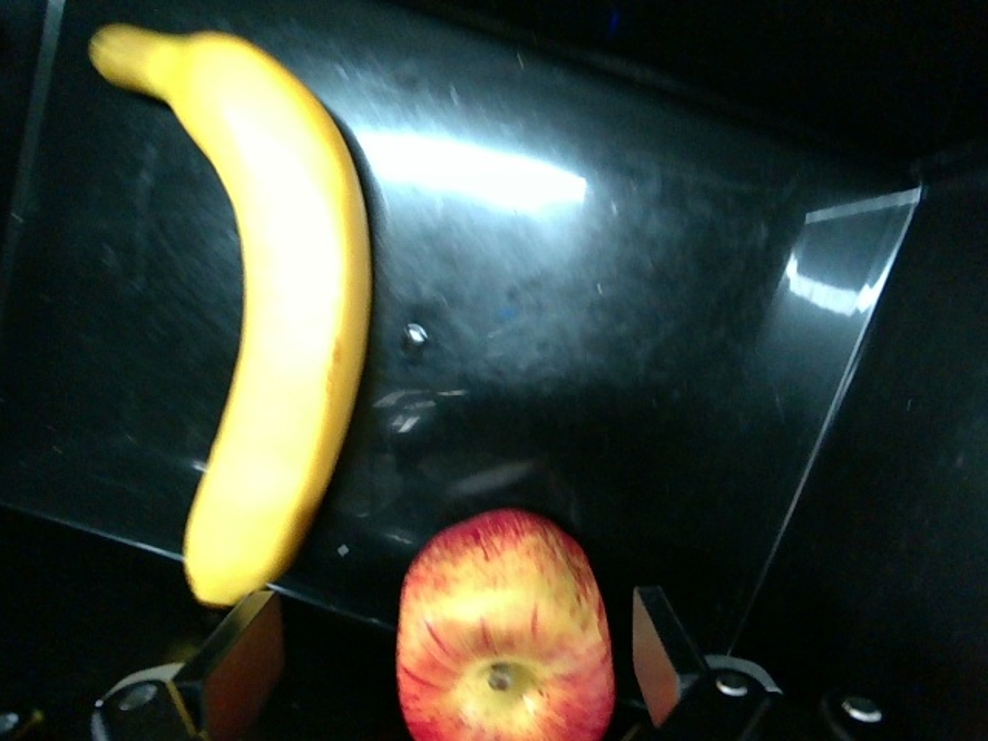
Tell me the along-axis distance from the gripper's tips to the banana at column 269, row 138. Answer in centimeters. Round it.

2

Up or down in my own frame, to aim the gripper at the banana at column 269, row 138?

up

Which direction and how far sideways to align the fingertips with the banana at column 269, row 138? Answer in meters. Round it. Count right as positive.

-0.06

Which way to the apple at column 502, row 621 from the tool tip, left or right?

right

